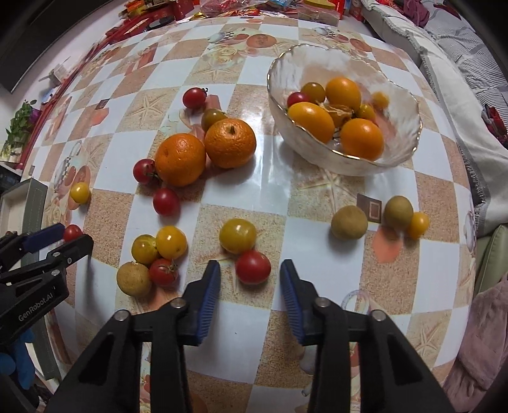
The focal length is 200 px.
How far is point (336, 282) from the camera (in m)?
0.123
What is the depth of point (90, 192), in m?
0.152
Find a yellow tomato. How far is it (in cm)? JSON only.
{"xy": [170, 240], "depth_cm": 11.8}
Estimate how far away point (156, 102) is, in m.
0.172
